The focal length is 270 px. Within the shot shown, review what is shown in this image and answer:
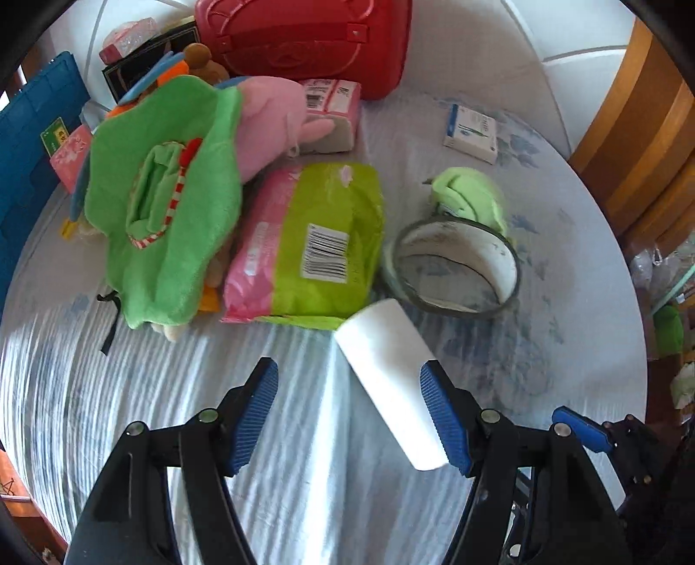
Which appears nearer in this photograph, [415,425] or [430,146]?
[415,425]

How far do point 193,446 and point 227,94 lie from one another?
0.675ft

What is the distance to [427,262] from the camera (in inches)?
8.55

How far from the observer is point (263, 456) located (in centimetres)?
16.0

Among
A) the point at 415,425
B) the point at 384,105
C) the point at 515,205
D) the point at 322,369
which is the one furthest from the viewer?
the point at 384,105

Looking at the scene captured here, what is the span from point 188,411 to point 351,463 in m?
0.13

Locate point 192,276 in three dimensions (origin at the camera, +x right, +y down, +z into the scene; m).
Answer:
(-0.102, -0.010, 0.155)

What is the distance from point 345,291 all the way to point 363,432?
3.91 inches

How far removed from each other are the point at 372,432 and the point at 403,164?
0.27 meters

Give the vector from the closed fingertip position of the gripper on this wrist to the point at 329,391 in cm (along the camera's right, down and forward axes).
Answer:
(-1.2, 3.5, 4.8)

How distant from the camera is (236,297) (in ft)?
0.55

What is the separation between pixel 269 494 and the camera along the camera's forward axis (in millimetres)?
148

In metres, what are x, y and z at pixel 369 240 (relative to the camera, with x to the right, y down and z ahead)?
(0.016, -0.037, 0.191)

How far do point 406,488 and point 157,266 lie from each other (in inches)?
9.78

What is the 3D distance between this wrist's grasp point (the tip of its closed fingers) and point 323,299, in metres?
0.05

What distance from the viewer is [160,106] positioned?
5.32 inches

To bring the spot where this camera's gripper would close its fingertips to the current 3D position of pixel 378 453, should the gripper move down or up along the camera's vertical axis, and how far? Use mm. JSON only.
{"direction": "down", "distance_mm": 78}

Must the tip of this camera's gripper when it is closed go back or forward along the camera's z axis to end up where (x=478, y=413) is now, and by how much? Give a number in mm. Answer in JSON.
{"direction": "back", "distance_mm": 57}

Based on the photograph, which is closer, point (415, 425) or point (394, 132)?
point (415, 425)

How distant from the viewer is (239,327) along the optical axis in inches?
7.69

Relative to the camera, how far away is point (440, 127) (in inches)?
12.30

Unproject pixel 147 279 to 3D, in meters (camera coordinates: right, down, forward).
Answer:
(-0.153, -0.010, 0.164)

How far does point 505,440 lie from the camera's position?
2.37 inches

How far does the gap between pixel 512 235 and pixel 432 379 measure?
232mm

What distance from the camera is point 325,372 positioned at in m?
0.18

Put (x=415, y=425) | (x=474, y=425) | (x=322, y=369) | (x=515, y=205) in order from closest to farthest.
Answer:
(x=474, y=425)
(x=415, y=425)
(x=322, y=369)
(x=515, y=205)

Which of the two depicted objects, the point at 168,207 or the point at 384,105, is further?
the point at 384,105
